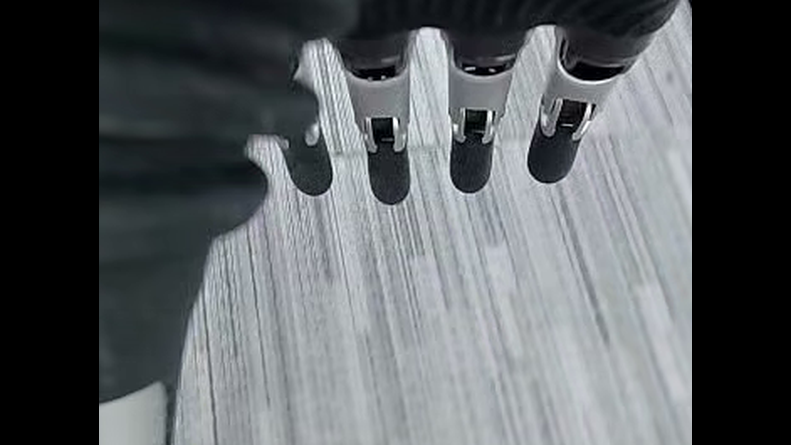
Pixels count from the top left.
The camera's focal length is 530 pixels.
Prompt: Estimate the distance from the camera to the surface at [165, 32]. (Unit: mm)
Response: 50

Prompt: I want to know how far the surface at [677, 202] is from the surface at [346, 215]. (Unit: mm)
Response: 482

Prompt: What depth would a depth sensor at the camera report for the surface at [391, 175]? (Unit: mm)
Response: 198

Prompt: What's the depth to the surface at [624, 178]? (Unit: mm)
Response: 813

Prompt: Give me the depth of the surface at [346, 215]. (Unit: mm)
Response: 718

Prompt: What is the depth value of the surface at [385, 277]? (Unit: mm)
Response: 686

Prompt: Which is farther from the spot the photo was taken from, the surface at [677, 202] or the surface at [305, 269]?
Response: surface at [677, 202]

